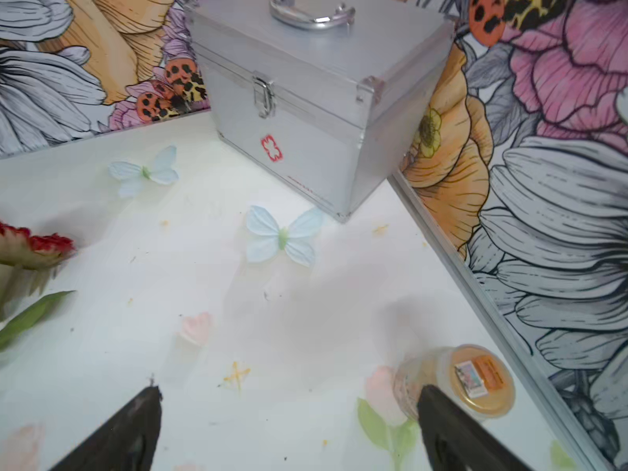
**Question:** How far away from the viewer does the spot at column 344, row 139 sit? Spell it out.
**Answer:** twenty-six centimetres

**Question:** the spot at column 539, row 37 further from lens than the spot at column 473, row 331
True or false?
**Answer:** false

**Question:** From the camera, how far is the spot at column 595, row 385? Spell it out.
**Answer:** twenty-six centimetres

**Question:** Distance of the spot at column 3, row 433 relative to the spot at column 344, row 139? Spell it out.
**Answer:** forty-one centimetres

